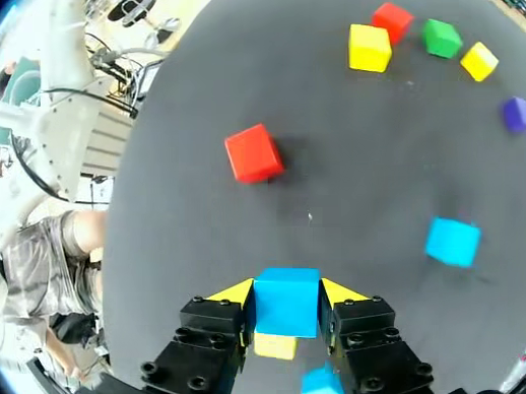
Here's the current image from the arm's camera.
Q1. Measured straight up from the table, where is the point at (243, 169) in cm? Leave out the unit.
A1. 3.0

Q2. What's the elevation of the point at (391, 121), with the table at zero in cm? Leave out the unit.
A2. 0.0

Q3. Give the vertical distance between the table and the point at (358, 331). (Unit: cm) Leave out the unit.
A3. 9.5

